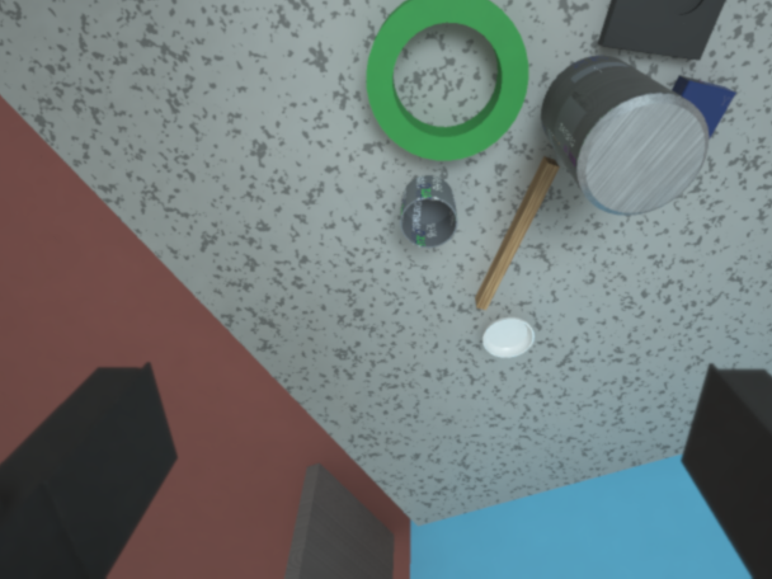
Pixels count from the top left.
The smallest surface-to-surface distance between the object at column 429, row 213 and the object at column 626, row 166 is 0.084 m.
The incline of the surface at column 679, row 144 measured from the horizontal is 0°.
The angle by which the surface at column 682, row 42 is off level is 0°.
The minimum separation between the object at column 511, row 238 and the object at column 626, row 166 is 0.009 m.
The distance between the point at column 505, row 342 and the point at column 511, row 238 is 0.133 m.
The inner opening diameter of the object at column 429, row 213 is 0.043 m.
